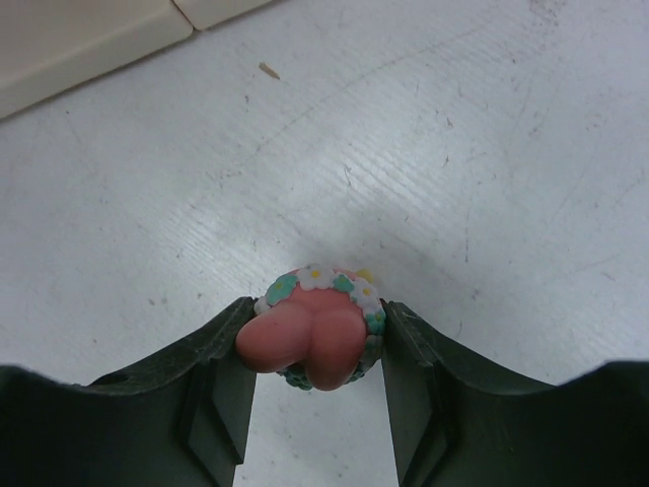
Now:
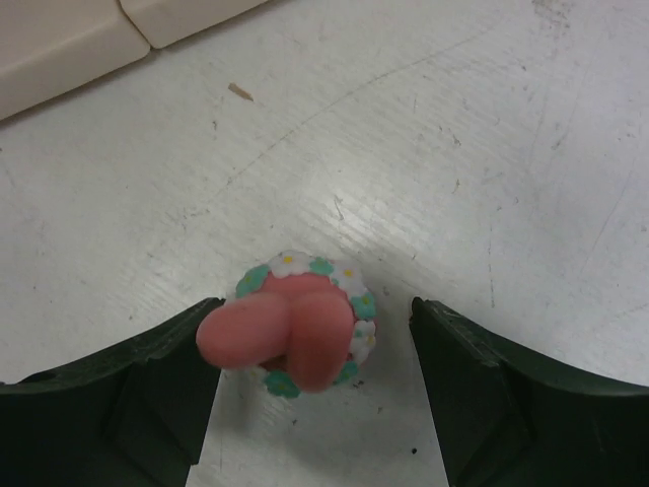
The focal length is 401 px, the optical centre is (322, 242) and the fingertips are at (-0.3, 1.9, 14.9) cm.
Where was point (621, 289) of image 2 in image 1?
[570, 253]
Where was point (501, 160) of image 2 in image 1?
[485, 142]
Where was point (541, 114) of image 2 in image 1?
[523, 103]
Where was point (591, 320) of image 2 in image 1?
[543, 276]
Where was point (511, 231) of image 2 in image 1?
[487, 202]
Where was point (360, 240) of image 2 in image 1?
[363, 203]
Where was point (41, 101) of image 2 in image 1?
[101, 73]
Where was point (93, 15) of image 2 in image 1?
[149, 6]
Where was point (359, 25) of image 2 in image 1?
[374, 15]
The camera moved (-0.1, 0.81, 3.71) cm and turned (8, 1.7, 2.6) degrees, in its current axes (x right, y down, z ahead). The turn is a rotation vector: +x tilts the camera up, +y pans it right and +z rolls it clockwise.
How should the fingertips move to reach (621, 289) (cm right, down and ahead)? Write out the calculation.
Match in image 1: (570, 253)
Lens distortion: small
Corrected for the turn = (570, 253) rotated by (-8, -1.7, -2.6) degrees = (558, 298)
Parallax in x = 558 − 621 = -63 px
Pixels from centre = 558 − 322 = 236 px
Depth = (focal length × move right − pixels from centre × move ahead) ÷ parallax = (401 × (-0.1) − 236 × 3.71) ÷ (-63) = (-40.1 − 875.56) ÷ (-63) = -915.66 ÷ (-63) = 14.5 cm
Right of the camera ≈ 11.0 cm
Down from the camera ≈ 1.7 cm
Offset = (right, down, depth) − fingertips = (11.0, 1.7, 14.5) − (-0.3, 1.9, 14.9) = (11.3, -0.2, -0.4) cm
Between the fingers? no
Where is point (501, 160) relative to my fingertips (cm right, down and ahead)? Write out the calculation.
Match in image 1: (485, 142)
Lens distortion: small
Corrected for the turn = (485, 142) rotated by (-8, -1.7, -2.6) degrees = (464, 194)
Parallax in x = 464 − 501 = -37 px
Pixels from centre = 464 − 322 = 142 px
Depth = (focal length × move right − pixels from centre × move ahead) ÷ parallax = (401 × (-0.1) − 142 × 3.71) ÷ (-37) = (-40.1 − 526.82) ÷ (-37) = -566.92 ÷ (-37) = 15.3 cm
Right of the camera = (x − centre x) × depth ÷ focal length = (501 − 322) × 15.3 ÷ 401 = 6.8 cm
Down from the camera = (y − centre y) × depth ÷ focal length = (160 − 242) × 15.3 ÷ 401 = -3.1 cm
Offset = (right, down, depth) − fingertips = (6.8, -3.1, 15.3) − (-0.3, 1.9, 14.9) = (7.1, -5.0, 0.4) cm
Between the fingers? no
